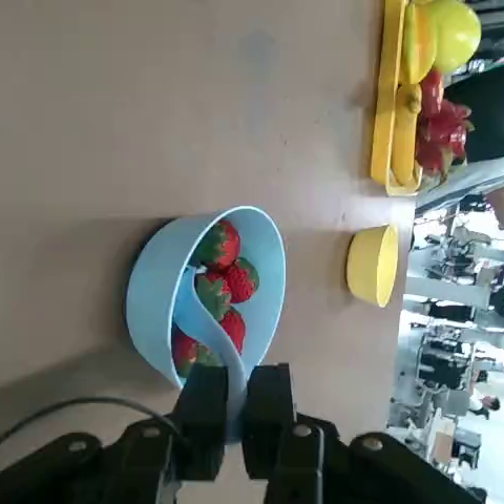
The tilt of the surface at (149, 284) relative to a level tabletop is 77°.
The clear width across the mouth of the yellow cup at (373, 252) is 10.9 centimetres.
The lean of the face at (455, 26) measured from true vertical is 50°.
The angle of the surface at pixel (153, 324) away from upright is 12°.
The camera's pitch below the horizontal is 32°.
